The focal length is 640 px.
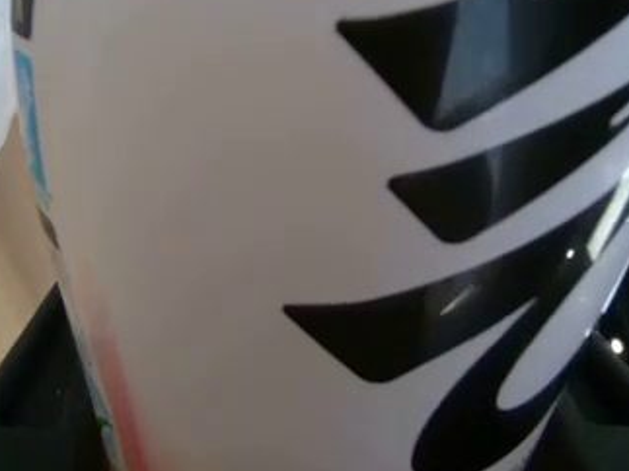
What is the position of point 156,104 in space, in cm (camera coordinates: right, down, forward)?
(-1.2, -1.0, 5.0)

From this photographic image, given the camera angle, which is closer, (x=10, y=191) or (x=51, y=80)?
(x=51, y=80)

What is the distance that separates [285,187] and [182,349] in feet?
0.07

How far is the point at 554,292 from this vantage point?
0.06 metres

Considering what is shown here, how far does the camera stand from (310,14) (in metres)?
0.05

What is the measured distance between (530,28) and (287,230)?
0.02 metres

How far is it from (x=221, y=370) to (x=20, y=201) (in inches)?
15.68

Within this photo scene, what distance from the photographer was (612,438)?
0.08 metres

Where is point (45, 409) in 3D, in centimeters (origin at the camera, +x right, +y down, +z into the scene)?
(-3.5, 2.3, 8.0)

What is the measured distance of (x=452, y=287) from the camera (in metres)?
0.06

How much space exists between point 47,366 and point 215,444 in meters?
0.04

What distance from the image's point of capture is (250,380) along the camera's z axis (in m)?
0.06

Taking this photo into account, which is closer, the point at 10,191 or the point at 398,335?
the point at 398,335

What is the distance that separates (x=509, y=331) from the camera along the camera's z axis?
62 mm

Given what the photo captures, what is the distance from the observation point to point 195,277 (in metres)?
0.06

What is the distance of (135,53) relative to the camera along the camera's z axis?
0.05 metres

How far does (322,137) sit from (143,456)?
1.65 inches

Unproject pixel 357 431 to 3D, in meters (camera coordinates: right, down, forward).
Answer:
(0.004, 0.020, 0.064)

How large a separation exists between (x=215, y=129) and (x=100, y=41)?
1.2 cm

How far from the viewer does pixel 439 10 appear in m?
0.05

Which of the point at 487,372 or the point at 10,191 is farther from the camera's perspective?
the point at 10,191
